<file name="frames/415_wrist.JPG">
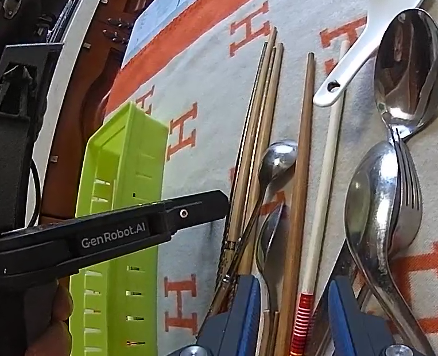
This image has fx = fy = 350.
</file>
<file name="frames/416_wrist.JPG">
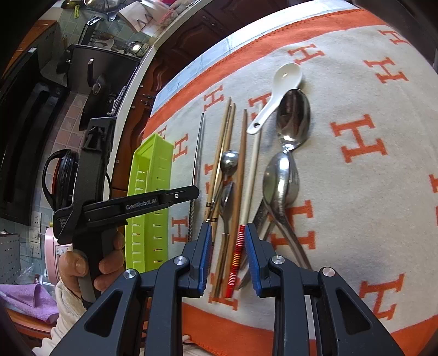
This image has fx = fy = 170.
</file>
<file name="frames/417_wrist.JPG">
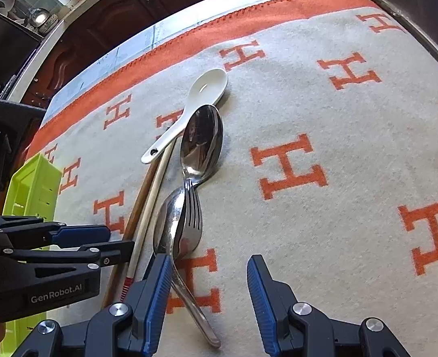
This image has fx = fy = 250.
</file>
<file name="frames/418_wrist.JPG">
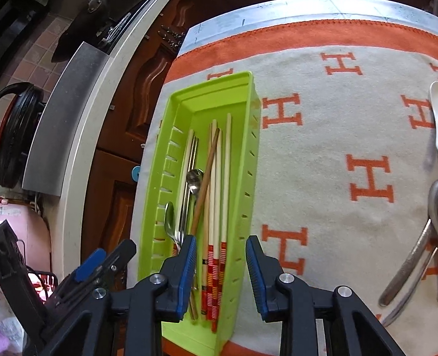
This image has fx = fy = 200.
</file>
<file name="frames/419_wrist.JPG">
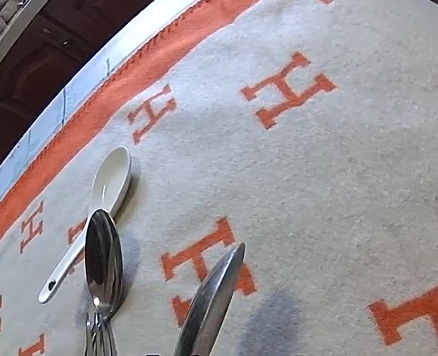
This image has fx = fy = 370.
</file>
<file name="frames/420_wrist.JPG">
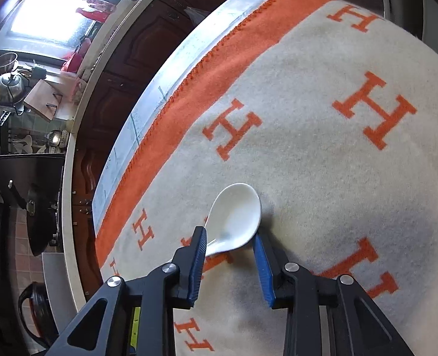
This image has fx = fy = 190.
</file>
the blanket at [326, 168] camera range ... 9.6 cm
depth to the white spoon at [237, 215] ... 12.5 cm
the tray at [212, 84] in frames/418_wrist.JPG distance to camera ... 21.6 cm
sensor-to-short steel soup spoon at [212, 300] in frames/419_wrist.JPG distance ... 12.1 cm
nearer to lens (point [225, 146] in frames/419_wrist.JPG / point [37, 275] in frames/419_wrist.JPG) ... point [225, 146] in frames/419_wrist.JPG
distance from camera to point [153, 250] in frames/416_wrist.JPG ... 24.5 cm
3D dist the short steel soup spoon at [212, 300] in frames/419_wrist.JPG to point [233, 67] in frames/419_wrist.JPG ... 17.5 cm
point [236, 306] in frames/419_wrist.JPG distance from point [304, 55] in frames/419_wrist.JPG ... 15.1 cm
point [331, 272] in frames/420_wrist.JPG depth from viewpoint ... 8.3 cm
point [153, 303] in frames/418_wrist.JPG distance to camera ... 6.1 cm
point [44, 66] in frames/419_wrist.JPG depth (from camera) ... 91.8 cm
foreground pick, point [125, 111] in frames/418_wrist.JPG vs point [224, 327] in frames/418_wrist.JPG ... point [224, 327] in frames/418_wrist.JPG
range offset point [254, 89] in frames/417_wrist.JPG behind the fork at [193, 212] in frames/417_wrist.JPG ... 4.3 cm
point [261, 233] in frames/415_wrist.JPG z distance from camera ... 20.5 cm
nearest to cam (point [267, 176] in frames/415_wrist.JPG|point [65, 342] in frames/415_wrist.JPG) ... point [65, 342] in frames/415_wrist.JPG
